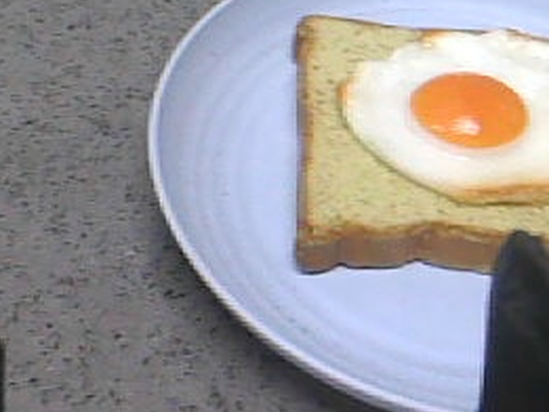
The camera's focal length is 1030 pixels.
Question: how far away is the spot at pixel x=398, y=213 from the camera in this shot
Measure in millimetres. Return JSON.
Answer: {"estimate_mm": 340}

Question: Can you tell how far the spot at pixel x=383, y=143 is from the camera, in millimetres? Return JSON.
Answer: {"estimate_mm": 353}

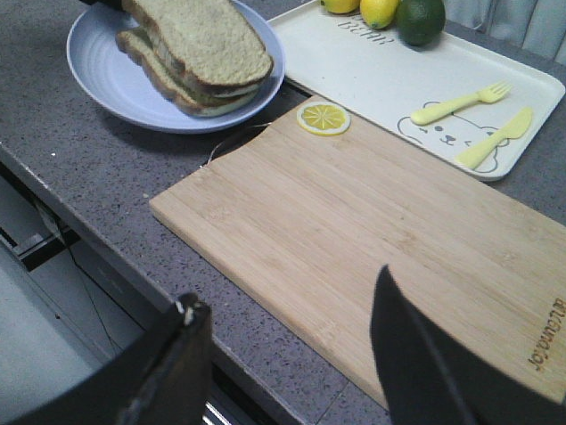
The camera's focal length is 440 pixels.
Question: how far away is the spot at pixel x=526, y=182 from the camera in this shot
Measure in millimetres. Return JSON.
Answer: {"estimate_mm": 458}

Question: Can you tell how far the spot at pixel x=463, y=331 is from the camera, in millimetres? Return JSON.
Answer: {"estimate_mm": 317}

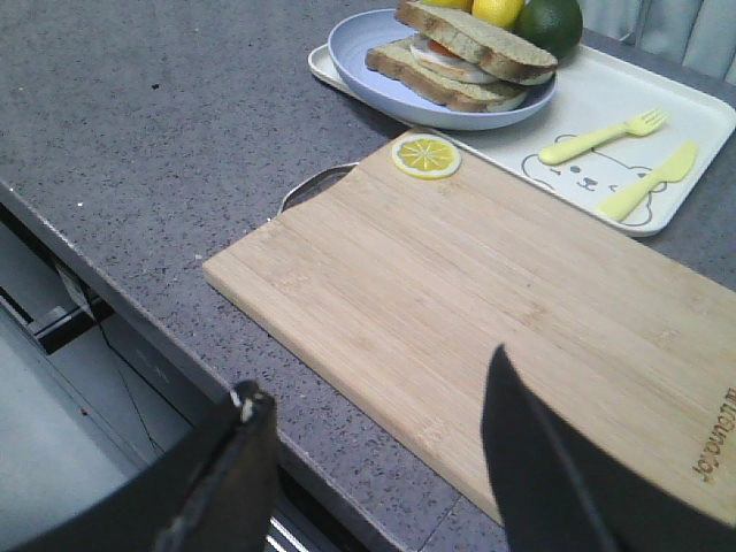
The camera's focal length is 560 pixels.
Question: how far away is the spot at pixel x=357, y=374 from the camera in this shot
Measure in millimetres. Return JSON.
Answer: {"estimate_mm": 328}

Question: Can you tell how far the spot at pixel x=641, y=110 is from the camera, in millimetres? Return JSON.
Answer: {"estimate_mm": 575}

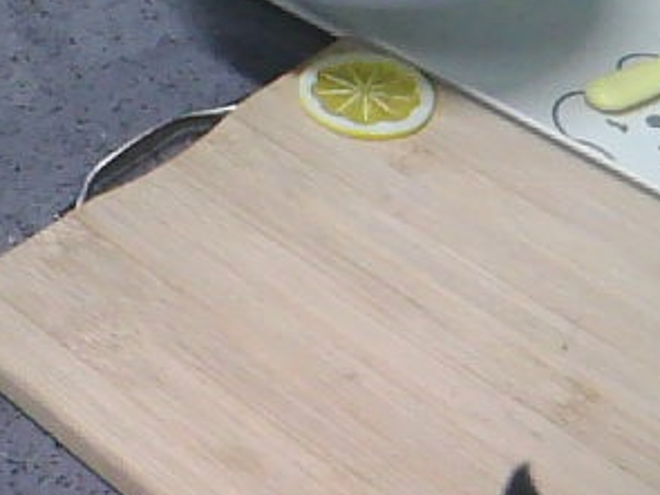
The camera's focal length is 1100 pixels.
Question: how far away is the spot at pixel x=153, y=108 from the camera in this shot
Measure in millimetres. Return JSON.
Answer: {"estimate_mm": 484}

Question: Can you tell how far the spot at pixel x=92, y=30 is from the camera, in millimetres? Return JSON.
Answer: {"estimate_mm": 519}

